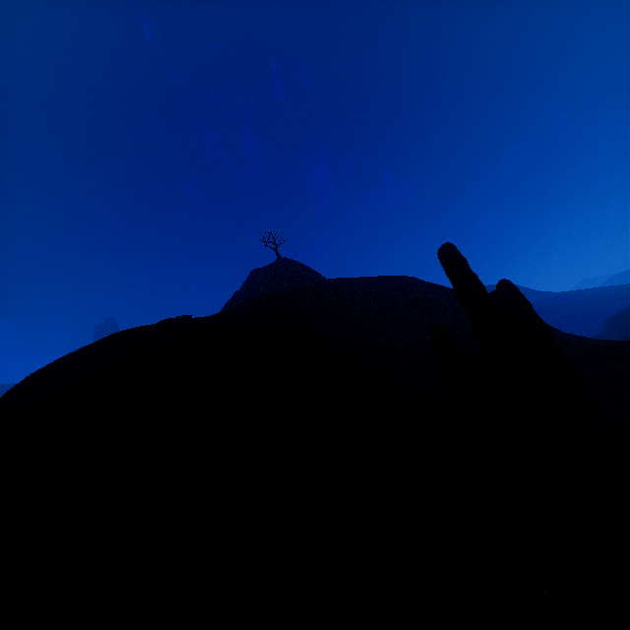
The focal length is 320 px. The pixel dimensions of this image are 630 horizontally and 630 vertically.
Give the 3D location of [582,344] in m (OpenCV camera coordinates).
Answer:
(14.66, 1.59, 17.28)

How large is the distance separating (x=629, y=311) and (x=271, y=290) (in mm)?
66981

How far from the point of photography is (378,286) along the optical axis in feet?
80.4

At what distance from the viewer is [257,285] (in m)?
32.4

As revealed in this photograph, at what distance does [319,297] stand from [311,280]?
11.1 meters

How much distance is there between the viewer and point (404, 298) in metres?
23.3

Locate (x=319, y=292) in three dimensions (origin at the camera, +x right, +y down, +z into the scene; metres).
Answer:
(0.29, -1.43, 20.39)

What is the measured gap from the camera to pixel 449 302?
2294 centimetres

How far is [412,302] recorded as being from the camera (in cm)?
2294

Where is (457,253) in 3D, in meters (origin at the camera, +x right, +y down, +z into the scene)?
(2.23, -0.97, 4.94)

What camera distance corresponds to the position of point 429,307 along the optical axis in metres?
22.4

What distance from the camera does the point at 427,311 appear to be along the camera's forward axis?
874 inches

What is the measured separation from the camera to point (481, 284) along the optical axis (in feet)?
15.6

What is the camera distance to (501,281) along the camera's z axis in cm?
498
